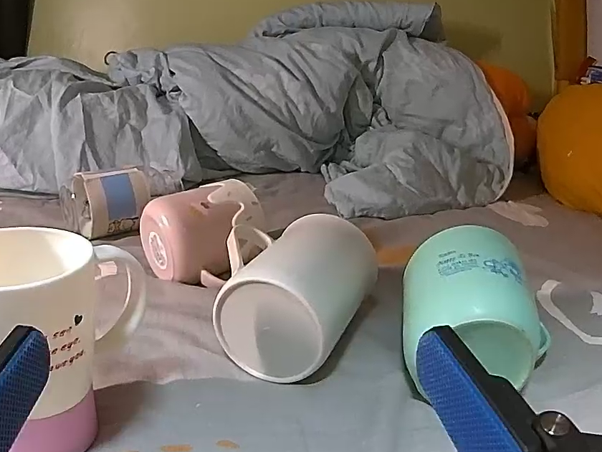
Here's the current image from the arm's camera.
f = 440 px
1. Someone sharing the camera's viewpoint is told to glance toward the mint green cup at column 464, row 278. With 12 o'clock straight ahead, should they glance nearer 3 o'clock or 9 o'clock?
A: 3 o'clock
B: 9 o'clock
A
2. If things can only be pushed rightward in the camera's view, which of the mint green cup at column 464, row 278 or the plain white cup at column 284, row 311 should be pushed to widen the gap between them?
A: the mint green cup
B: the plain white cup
A
